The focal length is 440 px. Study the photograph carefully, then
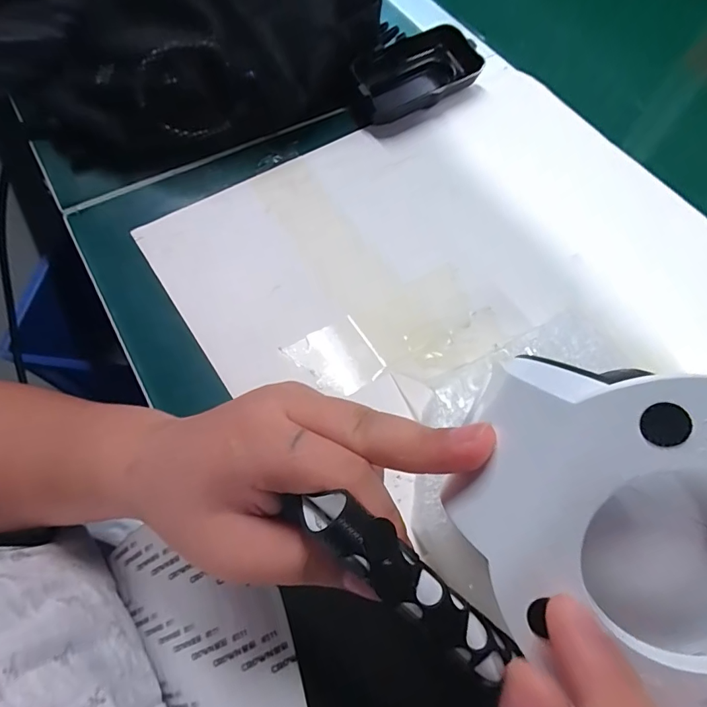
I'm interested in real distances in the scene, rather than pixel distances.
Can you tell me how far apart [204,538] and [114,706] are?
0.09m

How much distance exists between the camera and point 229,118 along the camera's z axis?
322mm

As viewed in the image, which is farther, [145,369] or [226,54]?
[226,54]

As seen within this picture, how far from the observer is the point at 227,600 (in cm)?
20.8

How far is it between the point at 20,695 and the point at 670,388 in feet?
0.75

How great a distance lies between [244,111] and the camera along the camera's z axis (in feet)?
1.06

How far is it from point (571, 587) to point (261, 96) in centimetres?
35.1

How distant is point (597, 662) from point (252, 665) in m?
0.16

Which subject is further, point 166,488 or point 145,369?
point 145,369

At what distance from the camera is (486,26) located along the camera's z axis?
2.540ft

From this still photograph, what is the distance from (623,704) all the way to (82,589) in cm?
22.8

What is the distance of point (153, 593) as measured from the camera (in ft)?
0.74

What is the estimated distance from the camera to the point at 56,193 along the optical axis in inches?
12.21

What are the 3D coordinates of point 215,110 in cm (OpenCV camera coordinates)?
(-9.9, -17.4, 31.7)

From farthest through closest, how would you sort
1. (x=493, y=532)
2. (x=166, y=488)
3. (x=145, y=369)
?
(x=145, y=369)
(x=166, y=488)
(x=493, y=532)

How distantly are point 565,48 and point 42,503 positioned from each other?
96.0cm

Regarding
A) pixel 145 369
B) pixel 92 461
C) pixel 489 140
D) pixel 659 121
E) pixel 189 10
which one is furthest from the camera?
pixel 659 121

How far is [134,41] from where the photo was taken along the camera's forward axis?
0.981ft

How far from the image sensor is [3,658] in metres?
0.16

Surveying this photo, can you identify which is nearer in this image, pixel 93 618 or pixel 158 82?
pixel 93 618

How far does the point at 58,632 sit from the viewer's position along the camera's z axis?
181 millimetres

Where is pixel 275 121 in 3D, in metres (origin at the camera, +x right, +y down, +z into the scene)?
(-0.059, -0.176, 0.336)

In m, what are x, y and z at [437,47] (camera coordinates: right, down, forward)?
(0.069, -0.250, 0.361)
